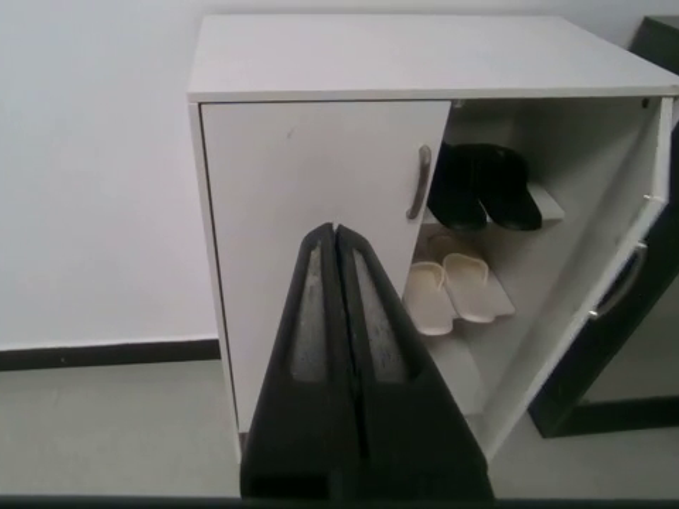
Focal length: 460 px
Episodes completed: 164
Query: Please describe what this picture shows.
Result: The picture shows a dark gripper in front of a white cabinet whose right door stands open, revealing a pair of black shoes or slippers above a pair of white ones.
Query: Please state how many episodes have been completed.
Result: A total of 164 episodes have been completed.
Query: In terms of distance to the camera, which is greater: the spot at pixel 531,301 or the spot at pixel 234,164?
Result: spot at pixel 531,301
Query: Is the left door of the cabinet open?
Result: No, it is closed.
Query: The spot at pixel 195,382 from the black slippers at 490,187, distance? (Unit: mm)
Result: 794
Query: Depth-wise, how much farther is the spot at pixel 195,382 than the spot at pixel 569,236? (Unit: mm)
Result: 367
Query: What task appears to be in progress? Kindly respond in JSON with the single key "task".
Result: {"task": "handling footwear in a cabinet or operating its door"}
